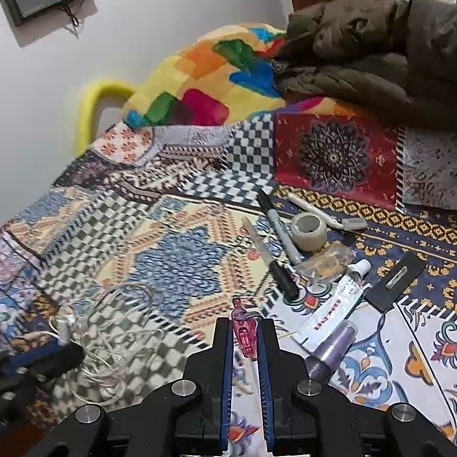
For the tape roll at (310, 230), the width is 36 millimeters.
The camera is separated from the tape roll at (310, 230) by 320 millimeters.
